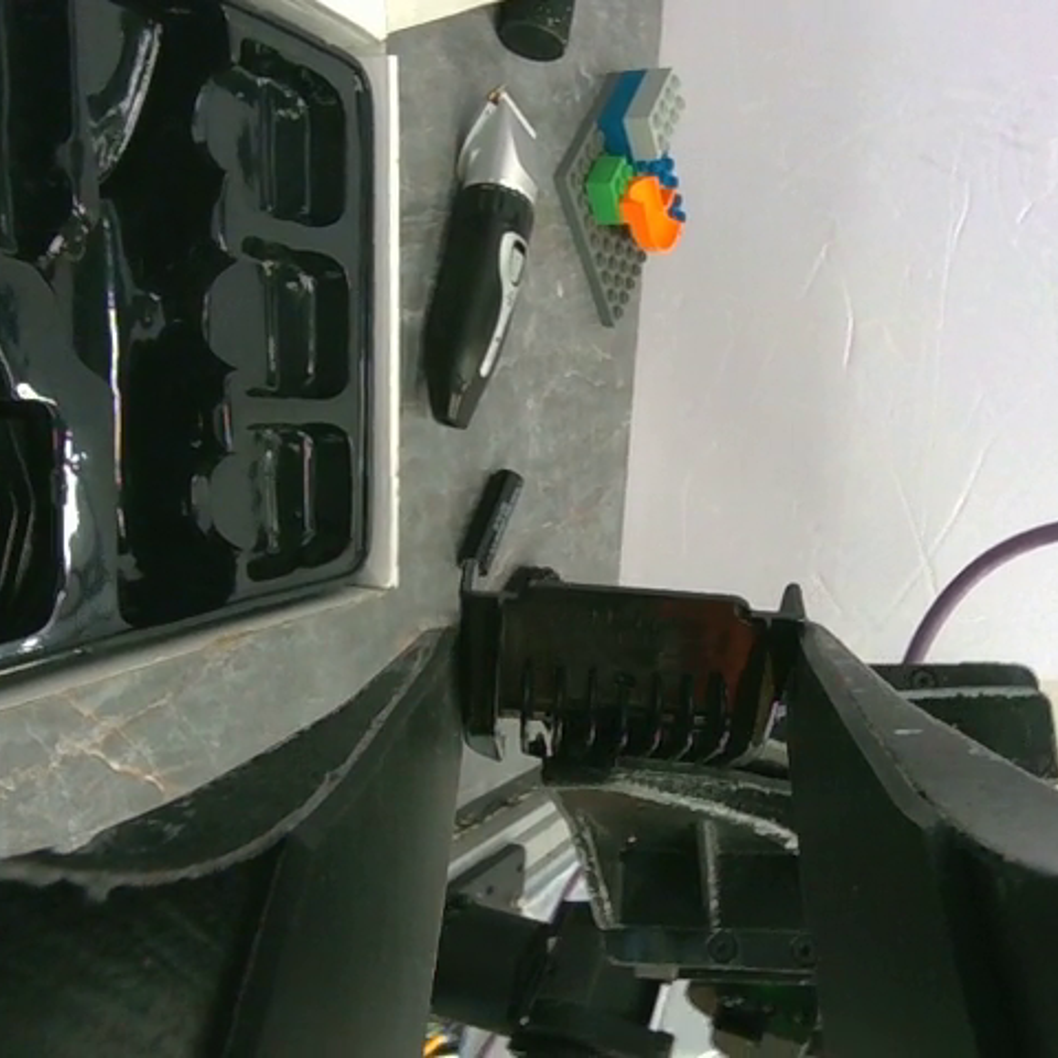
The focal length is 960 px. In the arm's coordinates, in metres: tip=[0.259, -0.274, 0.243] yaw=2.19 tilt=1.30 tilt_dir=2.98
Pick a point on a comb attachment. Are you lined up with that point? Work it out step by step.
Comb attachment: at (624, 673)
Spot straight below the gripper: (626, 650)
Offset right in the picture ≈ -0.009 m
Offset up in the picture ≈ -0.001 m
Picture right, in the arm's axes = (cos(yaw), sin(yaw)) = (cos(2.19), sin(2.19)) = (-0.580, 0.814)
Picture up, in the arm's axes = (-sin(yaw), cos(yaw)) = (-0.814, -0.580)
Move = offset right * picture right + offset up * picture up = -0.009 * (-0.580, 0.814) + (-0.001) * (-0.814, -0.580) = (0.006, -0.007) m
New position = tip + move = (0.259, -0.274) + (0.006, -0.007) = (0.265, -0.281) m
Distance to move = sqrt(0.006^2 + (-0.007)^2) = 0.009 m
Lined up (within 0.02 m)? 0.009 < 0.02, so yes
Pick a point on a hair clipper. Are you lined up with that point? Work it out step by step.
Hair clipper: at (479, 274)
Spot straight below the gripper: (626, 650)
Offset right in the picture ≈ 0.299 m (as if seen from straight overhead; perspective puts the point's pixel left of the landing spot)
Offset up in the picture ≈ 0.106 m
Picture right, in the arm's axes = (cos(yaw), sin(yaw)) = (cos(2.19), sin(2.19)) = (-0.580, 0.814)
Picture up, in the arm's axes = (-sin(yaw), cos(yaw)) = (-0.814, -0.580)
Move = offset right * picture right + offset up * picture up = 0.299 * (-0.580, 0.814) + 0.106 * (-0.814, -0.580) = (-0.260, 0.182) m
New position = tip + move = (0.259, -0.274) + (-0.260, 0.182) = (-0.001, -0.092) m
Distance to move = sqrt((-0.260)^2 + 0.182^2) = 0.317 m
Lined up (within 0.02 m)? 0.317 >= 0.02, so no
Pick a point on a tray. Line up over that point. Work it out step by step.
Tray: at (139, 331)
Spot straight below the gripper: (626, 650)
Offset right in the picture ≈ 0.095 m (as if seen from straight overhead; perspective puts the point's pixel left of the landing spot)
Offset up in the picture ≈ 0.063 m
Picture right, in the arm's axes = (cos(yaw), sin(yaw)) = (cos(2.19), sin(2.19)) = (-0.580, 0.814)
Picture up, in the arm's axes = (-sin(yaw), cos(yaw)) = (-0.814, -0.580)
Move = offset right * picture right + offset up * picture up = 0.095 * (-0.580, 0.814) + 0.063 * (-0.814, -0.580) = (-0.106, 0.041) m
New position = tip + move = (0.259, -0.274) + (-0.106, 0.041) = (0.153, -0.233) m
Distance to move = sqrt((-0.106)^2 + 0.041^2) = 0.114 m
Already lined up (within 0.02 m)? 0.114 >= 0.02, so no
